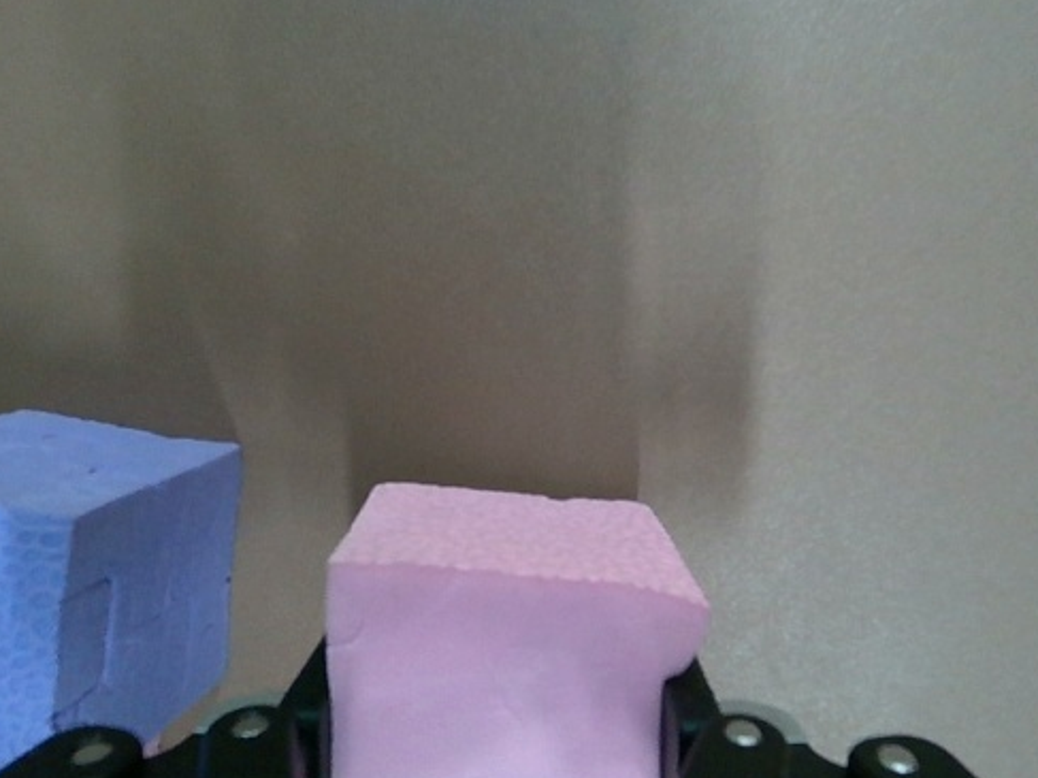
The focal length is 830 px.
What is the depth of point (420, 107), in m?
0.19
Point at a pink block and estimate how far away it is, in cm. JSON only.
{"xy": [510, 629], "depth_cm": 12.3}
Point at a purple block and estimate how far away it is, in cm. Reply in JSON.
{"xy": [56, 548], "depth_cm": 13.8}
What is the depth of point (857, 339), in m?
0.18
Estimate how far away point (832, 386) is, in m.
0.18
